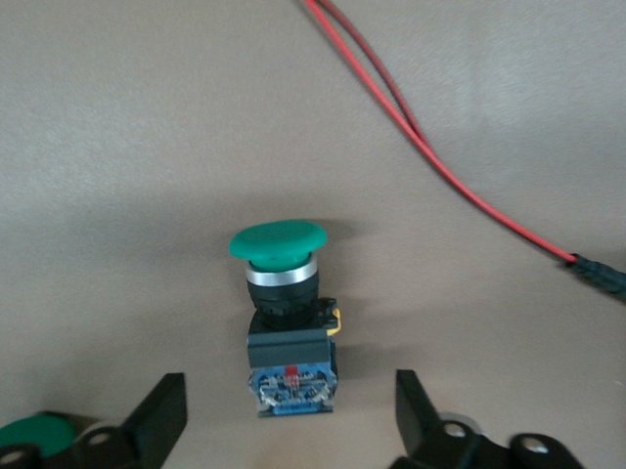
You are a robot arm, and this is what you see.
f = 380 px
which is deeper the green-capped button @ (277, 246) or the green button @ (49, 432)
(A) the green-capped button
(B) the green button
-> (B)
